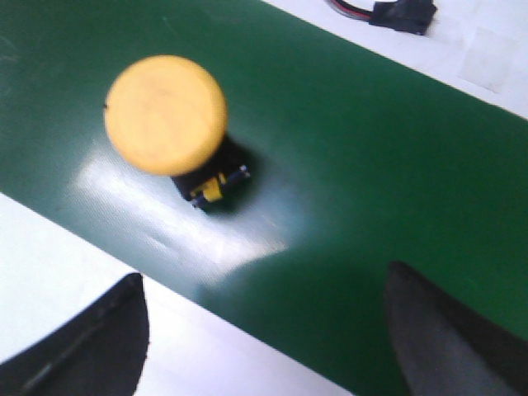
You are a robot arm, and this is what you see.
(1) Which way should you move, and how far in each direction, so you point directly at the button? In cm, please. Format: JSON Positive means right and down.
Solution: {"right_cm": -2.9, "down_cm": -5.0}
